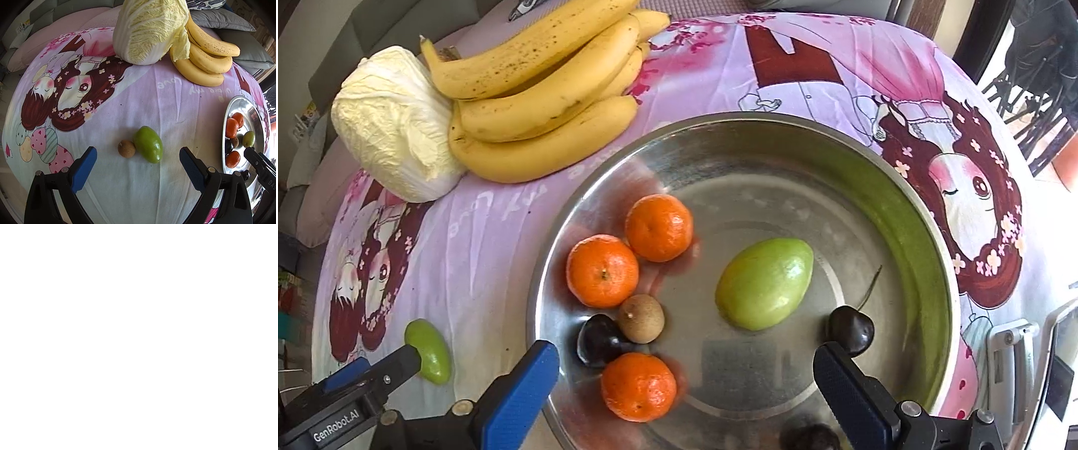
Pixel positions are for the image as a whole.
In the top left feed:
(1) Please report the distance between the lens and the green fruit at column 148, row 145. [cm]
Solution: Approx. 13.0 centimetres
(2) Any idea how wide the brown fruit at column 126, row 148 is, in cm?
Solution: Approx. 2.5 centimetres
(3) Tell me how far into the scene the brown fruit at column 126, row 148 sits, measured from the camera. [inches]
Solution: Approx. 5.4 inches
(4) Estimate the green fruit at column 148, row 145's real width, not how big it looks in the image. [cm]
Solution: Approx. 3.4 centimetres
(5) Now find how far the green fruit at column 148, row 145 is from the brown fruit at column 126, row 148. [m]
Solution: Approx. 0.030 metres
